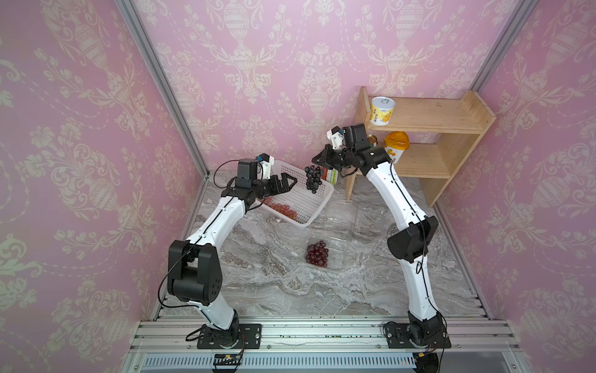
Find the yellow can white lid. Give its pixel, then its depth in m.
(381, 108), 0.728 m
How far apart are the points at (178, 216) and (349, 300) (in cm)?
79.7
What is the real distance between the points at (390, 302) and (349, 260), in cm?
20.3
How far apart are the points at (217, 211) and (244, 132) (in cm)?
60.7
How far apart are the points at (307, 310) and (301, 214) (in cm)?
40.3
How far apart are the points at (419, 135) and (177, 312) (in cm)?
124.3
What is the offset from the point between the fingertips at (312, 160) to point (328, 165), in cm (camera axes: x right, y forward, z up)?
4.9, -8.3, -2.8
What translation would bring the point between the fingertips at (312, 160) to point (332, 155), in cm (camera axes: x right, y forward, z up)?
6.2, -9.1, 0.4
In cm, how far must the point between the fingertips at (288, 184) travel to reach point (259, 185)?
15.3
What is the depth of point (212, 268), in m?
0.460
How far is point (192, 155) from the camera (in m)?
1.136
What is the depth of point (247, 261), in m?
0.921
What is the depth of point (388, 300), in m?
0.830
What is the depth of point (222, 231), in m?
0.535
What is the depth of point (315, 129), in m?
1.058
